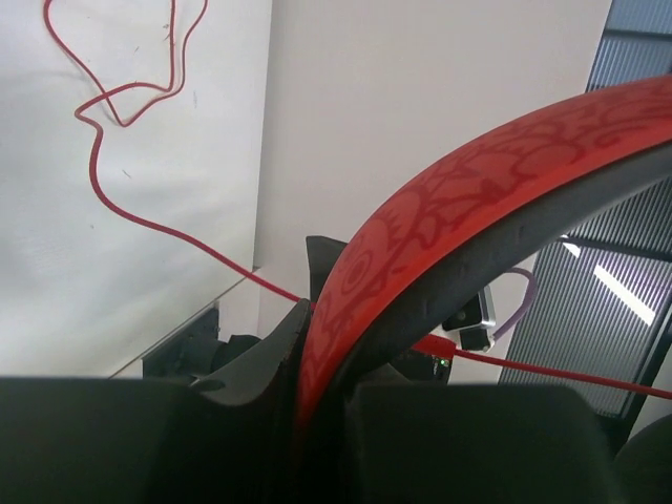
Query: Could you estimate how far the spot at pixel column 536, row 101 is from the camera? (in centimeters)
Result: 68.8 cm
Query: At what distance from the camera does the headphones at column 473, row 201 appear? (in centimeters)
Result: 6.7 cm
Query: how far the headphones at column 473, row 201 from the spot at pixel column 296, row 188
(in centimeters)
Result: 78.5 cm
